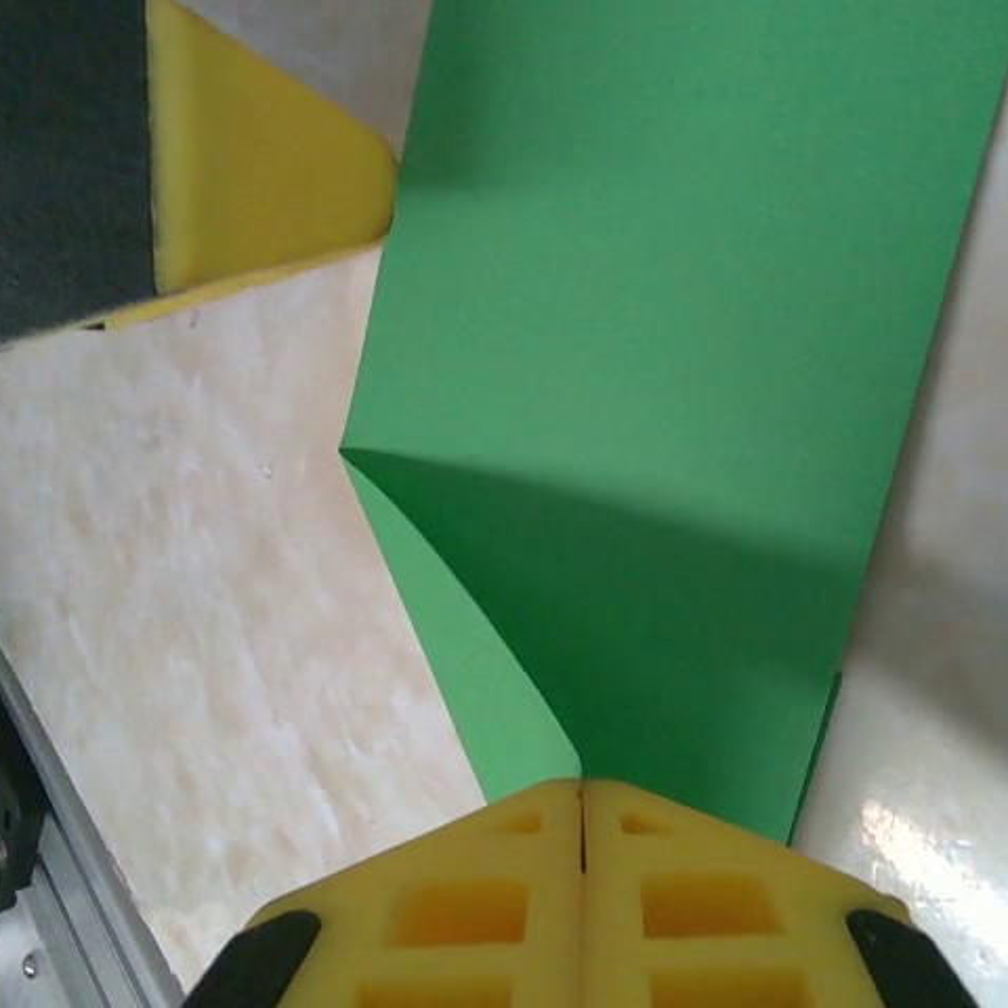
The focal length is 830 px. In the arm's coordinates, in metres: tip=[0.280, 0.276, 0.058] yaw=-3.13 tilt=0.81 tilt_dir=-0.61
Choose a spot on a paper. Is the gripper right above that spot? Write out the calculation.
Paper: pixel (673, 240)
Going straight down, the gripper lands at: (756, 743)
Error right in the picture ≈ -0.011 m
Error up in the picture ≈ 0.077 m
Picture right, in the arm's axes = (cos(yaw), sin(yaw)) = (cos(-3.13), sin(-3.13)) = (-1.000, -0.012)
Picture up, in the arm's axes = (-sin(yaw), cos(yaw)) = (0.012, -1.000)
Move = error right × picture right + error up × picture up = -0.011 × (-1.000, -0.012) + 0.077 × (0.012, -1.000) = (0.012, -0.077) m
New position = tip + move = (0.280, 0.276) + (0.012, -0.077) = (0.292, 0.199) m
Distance to move = √(0.012² + (-0.077)²) = 0.078 m
Lined up (within 0.02 m)? 0.078 ≥ 0.02, so no
